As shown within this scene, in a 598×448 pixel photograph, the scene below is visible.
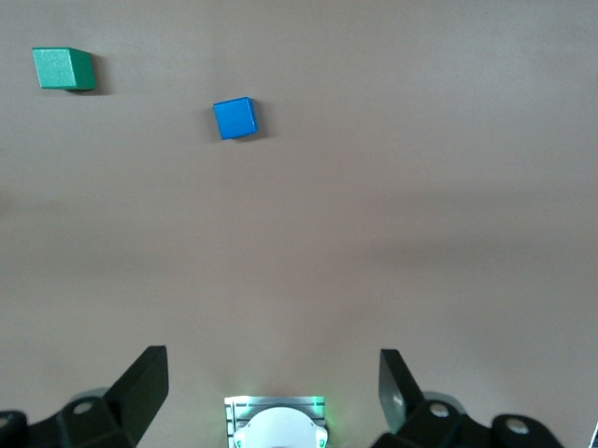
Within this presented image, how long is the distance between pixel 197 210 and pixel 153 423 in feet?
1.500

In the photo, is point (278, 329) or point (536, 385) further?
point (536, 385)

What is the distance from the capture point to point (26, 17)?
1.626 feet

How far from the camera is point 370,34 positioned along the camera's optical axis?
511mm

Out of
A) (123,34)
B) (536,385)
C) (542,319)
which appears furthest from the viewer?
(536,385)

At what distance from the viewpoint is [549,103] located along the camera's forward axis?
0.544 metres

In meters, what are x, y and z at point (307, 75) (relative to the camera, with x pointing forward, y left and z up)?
(0.526, -0.009, 0.220)

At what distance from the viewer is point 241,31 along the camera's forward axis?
507 mm

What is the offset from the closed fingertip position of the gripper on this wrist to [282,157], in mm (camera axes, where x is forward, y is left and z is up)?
(397, 18, 166)

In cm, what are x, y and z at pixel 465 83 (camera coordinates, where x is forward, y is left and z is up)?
(53.3, -24.4, 21.1)

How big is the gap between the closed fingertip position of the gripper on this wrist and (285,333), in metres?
0.511

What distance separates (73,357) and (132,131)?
43.9 cm

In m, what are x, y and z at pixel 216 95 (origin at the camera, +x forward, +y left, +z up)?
(0.531, 0.126, 0.192)

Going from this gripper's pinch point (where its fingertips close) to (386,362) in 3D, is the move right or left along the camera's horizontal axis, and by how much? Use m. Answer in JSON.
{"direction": "right", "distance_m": 0.043}

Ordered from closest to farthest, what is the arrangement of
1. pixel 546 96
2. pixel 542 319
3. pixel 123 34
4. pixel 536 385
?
pixel 123 34 < pixel 546 96 < pixel 542 319 < pixel 536 385

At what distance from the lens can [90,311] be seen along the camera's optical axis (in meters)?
0.634

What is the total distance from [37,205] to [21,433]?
23.42 inches

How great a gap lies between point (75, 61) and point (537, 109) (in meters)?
0.665

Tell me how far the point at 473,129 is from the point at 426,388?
491 millimetres

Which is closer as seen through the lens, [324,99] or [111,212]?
[324,99]

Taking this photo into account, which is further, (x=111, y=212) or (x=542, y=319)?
(x=542, y=319)

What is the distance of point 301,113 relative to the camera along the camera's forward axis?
0.542 meters

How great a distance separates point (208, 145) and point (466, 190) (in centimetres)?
41.5

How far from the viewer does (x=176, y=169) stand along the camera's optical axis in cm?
56.2

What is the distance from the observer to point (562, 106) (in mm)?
546

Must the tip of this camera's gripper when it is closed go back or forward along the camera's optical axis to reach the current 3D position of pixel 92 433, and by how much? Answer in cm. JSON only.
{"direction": "back", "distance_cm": 6.8}

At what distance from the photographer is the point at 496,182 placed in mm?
579
